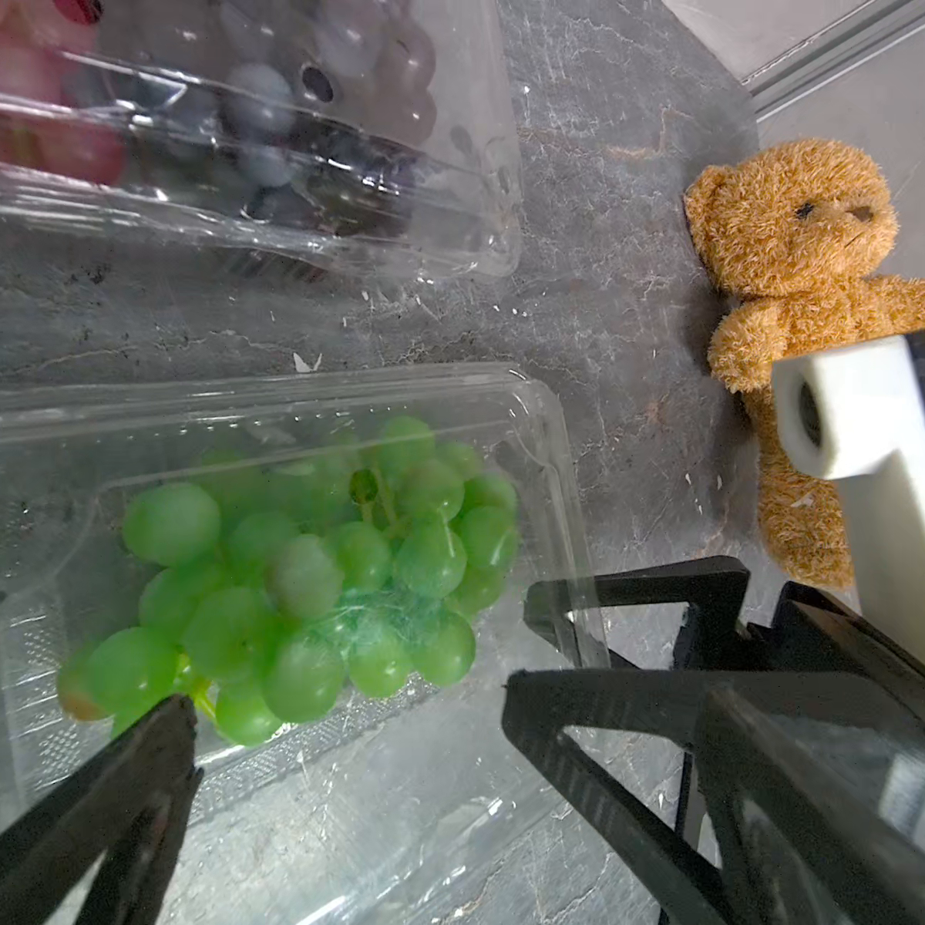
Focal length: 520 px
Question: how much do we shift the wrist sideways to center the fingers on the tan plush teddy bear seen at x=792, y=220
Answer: 240 mm to the right, roughly.

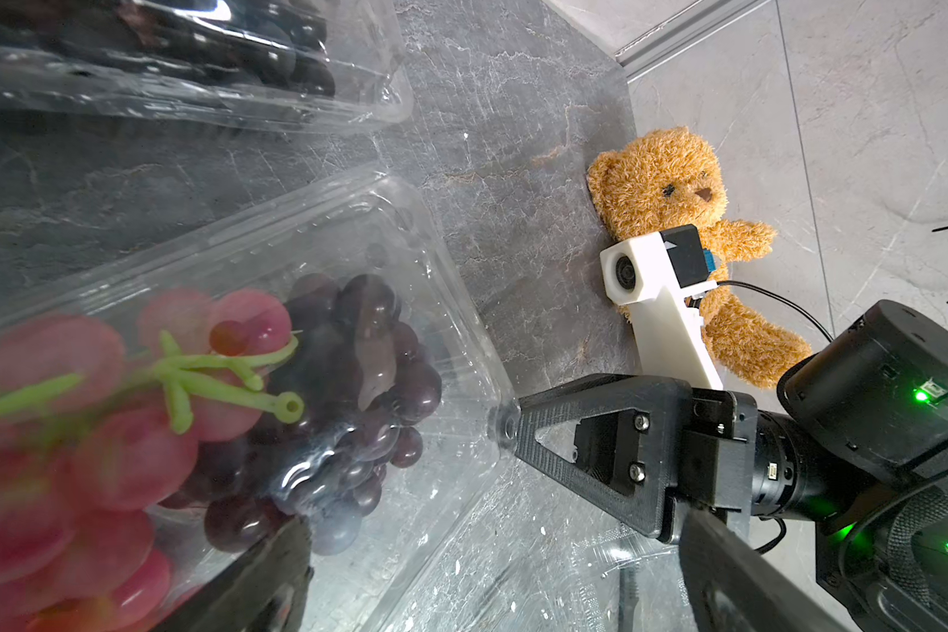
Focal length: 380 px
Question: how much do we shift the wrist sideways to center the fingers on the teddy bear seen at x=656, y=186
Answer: 156 mm to the right, roughly.

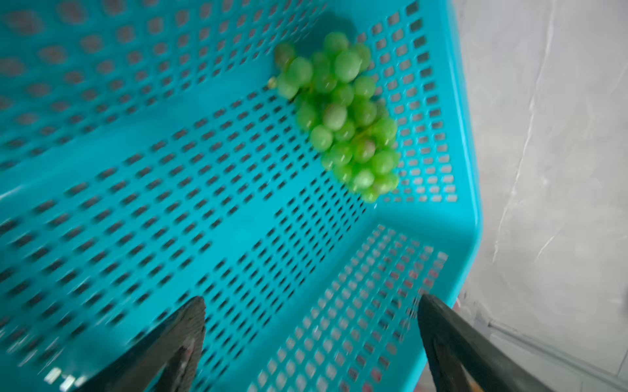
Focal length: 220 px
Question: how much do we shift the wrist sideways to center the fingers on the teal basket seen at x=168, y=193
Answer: 97 mm to the left, roughly.

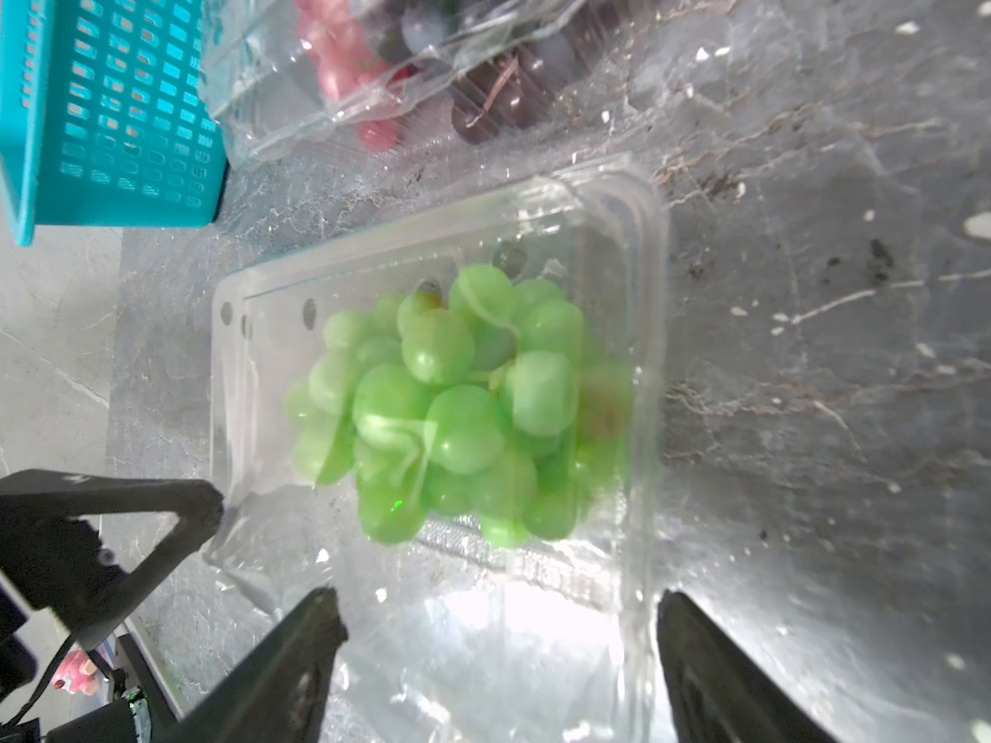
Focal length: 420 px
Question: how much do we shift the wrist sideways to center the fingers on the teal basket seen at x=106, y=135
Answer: 245 mm to the left, roughly.

